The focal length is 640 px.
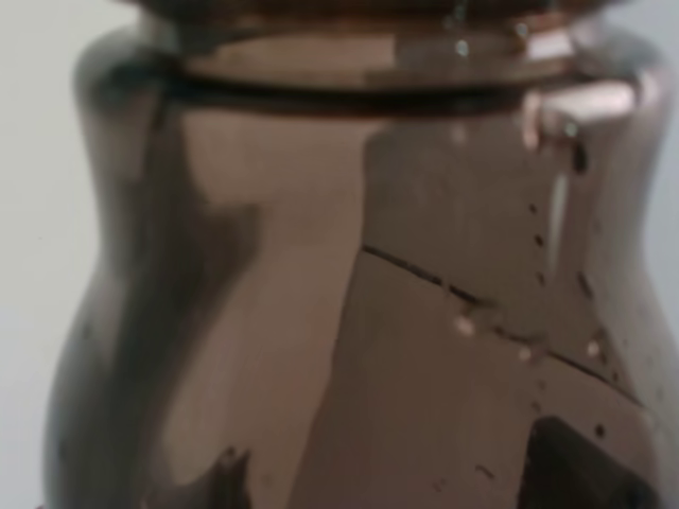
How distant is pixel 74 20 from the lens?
245mm
